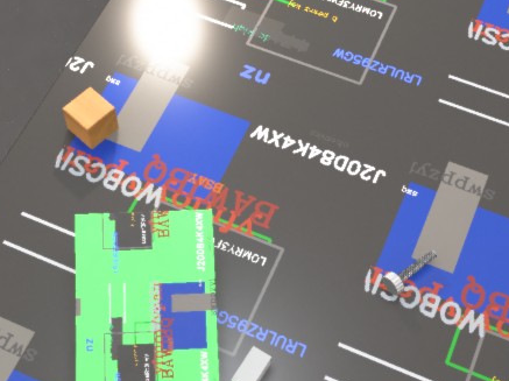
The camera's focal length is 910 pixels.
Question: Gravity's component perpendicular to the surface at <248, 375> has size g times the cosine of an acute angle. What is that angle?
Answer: 1 degree.

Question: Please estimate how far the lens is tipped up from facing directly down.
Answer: 30 degrees.

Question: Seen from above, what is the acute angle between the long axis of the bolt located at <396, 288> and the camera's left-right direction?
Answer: 38 degrees.

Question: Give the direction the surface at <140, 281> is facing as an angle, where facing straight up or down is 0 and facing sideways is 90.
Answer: 16 degrees.

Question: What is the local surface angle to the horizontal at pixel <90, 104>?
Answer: 0 degrees.

